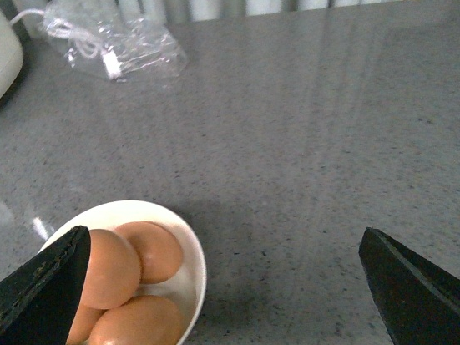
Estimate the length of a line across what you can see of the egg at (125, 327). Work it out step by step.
Physical span ≈ 5.3 cm
Edges: (93, 327), (182, 327)
Apparent span = 182 - 93 = 89 px
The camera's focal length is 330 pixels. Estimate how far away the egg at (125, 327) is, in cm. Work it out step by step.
Distance = focal length × physical span / apparent span = 330 × 5.3 / 89 = 19.7 cm
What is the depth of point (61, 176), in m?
0.344
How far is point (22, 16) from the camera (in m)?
0.513
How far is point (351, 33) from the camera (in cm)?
45.7
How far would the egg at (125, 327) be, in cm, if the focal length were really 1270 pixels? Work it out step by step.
Distance = focal length × physical span / apparent span = 1270 × 5.3 / 89 = 75.6 cm
